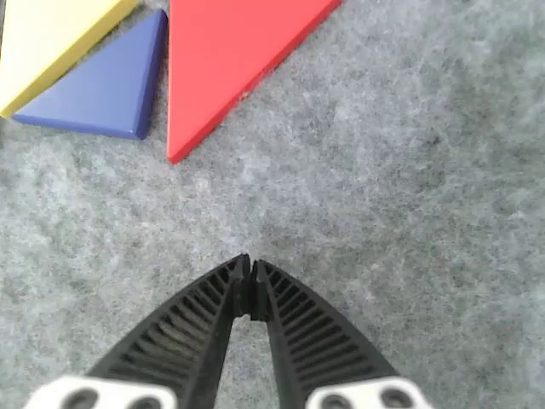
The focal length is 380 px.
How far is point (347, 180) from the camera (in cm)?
13.9
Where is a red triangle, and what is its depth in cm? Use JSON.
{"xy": [226, 43], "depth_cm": 13.8}
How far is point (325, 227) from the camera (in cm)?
13.7
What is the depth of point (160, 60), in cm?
14.4
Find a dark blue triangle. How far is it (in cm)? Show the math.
Position in the image: (105, 97)
Endpoints: (86, 61), (141, 138)
Span in the image = sqrt((141 - 86)^2 + (138 - 61)^2) = 95 px
True span: about 3.5 cm
Depth = focal length * true span / span in the image = 380 * 3.5 / 95 = 14.0 cm
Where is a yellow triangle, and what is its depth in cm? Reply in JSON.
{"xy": [48, 33], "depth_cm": 14.0}
